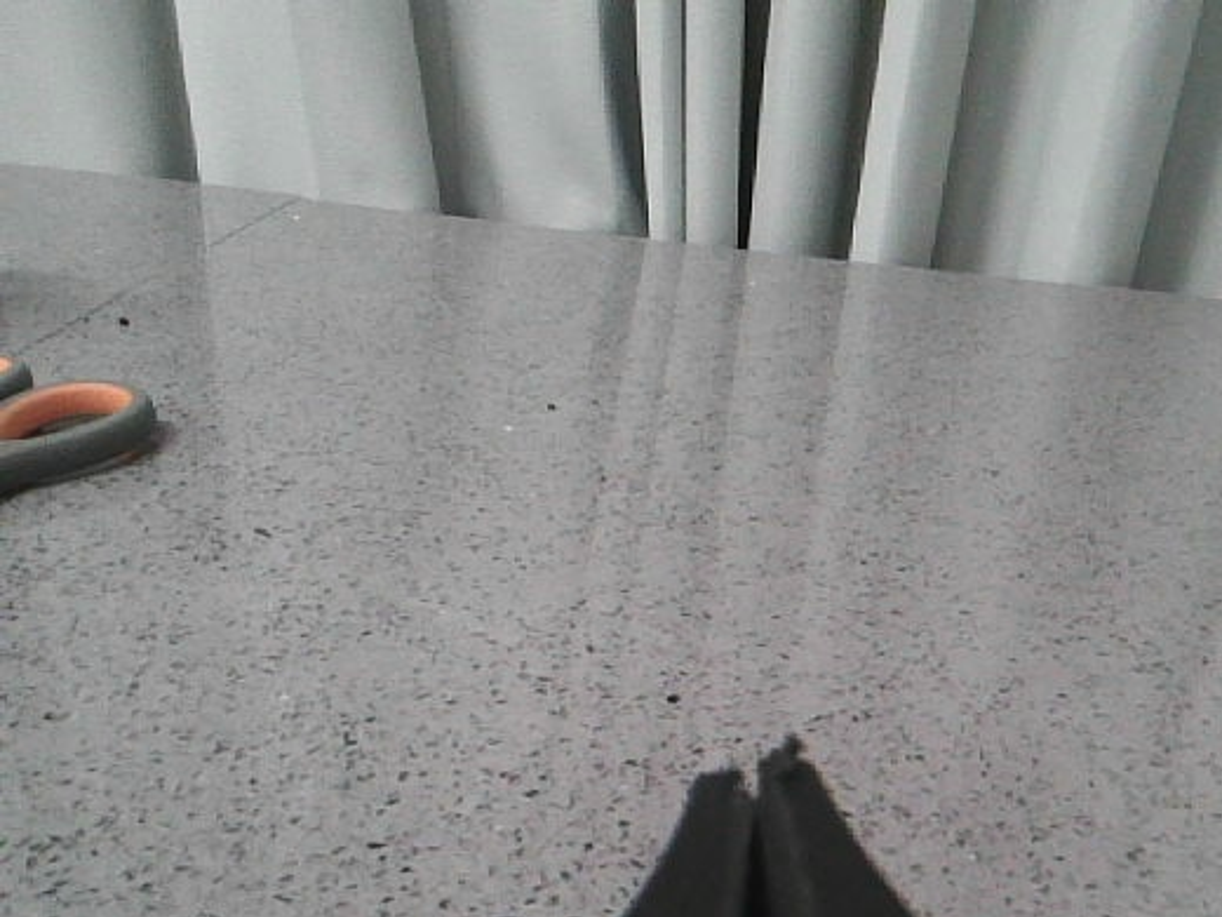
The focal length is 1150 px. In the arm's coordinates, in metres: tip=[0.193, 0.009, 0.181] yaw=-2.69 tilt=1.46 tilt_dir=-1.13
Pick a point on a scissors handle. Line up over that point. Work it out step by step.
Scissors handle: at (71, 433)
Spot straight below the gripper: below the image
Error right in the image ≈ -0.186 m
Error up in the image ≈ 0.216 m
Image right, in the arm's axes = (cos(yaw), sin(yaw)) = (cos(-2.69), sin(-2.69)) = (-0.900, -0.436)
Image up, in the arm's axes = (-sin(yaw), cos(yaw)) = (0.436, -0.900)
Move = error right × image right + error up × image up = -0.186 × (-0.900, -0.436) + 0.216 × (0.436, -0.900) = (0.262, -0.113) m
Goal = tip + move = (0.193, 0.009) + (0.262, -0.113) = (0.455, -0.104) m
Distance to move = √(0.262² + (-0.113)²) = 0.285 m
Lined up already (within 0.02 m)? 0.285 ≥ 0.02, so no
